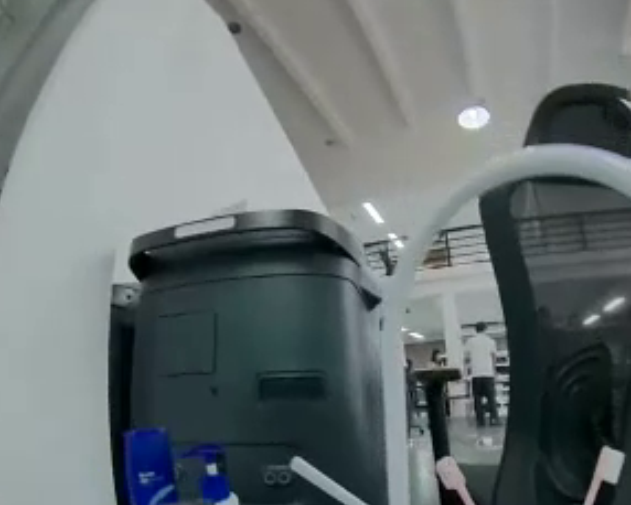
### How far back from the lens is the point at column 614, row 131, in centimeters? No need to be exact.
~42 cm.

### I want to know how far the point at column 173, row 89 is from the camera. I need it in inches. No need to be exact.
~86 in.

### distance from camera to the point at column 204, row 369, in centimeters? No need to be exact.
~62 cm.

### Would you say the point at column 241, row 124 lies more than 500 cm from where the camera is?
No.

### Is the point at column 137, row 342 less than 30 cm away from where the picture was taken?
No.

